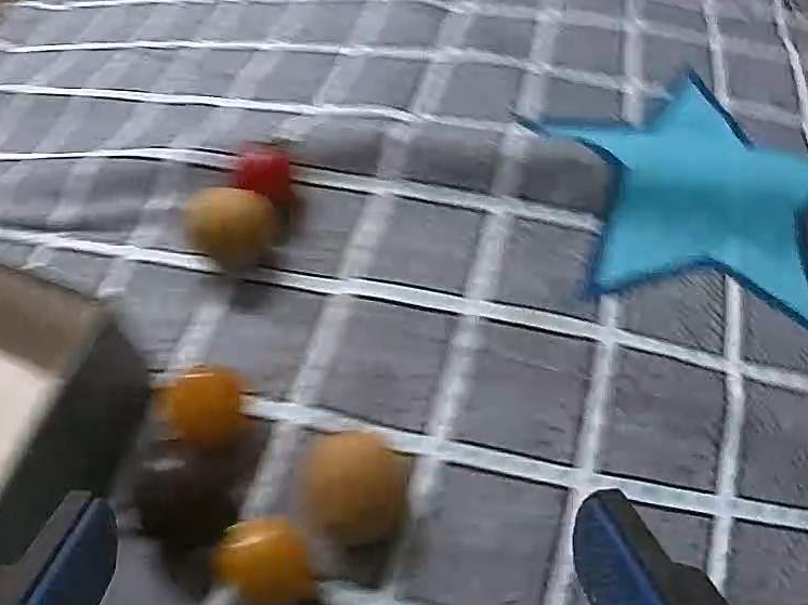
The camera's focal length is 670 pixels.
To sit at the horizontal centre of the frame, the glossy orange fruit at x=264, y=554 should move right.
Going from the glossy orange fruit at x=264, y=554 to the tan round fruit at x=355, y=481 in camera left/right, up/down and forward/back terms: 2.0 centimeters to the right, 1.6 centimeters up and 0.5 centimeters forward.
